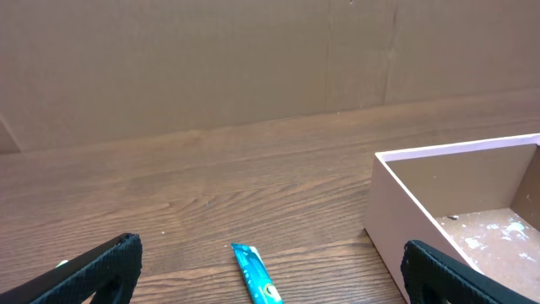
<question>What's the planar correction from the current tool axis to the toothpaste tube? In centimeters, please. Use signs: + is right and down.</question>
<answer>(-0.6, 14.4)</answer>
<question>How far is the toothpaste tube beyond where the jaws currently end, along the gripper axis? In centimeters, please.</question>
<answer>9.2</answer>
